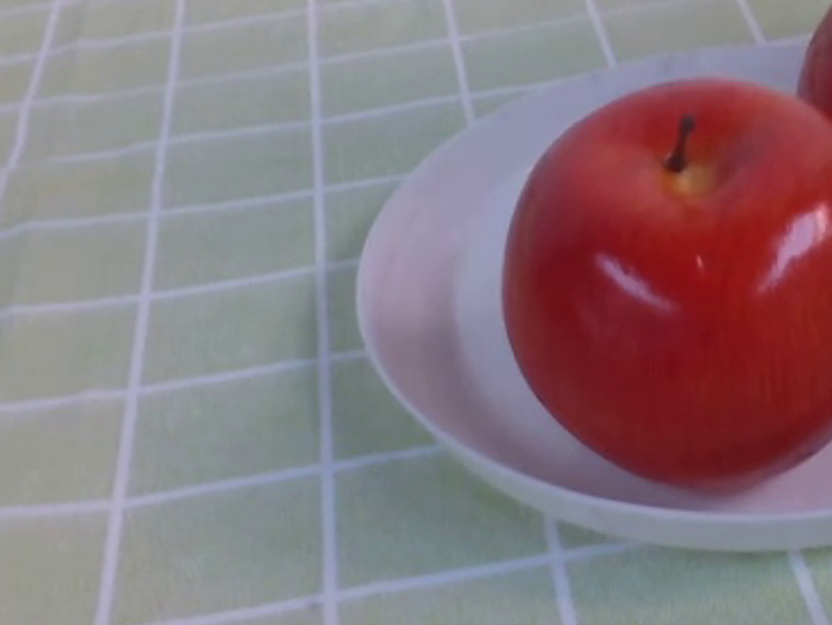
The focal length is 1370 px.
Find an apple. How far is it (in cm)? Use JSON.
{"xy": [703, 287], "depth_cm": 24.3}
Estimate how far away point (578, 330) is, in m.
0.256
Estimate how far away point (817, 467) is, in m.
0.297
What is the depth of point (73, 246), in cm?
39.8
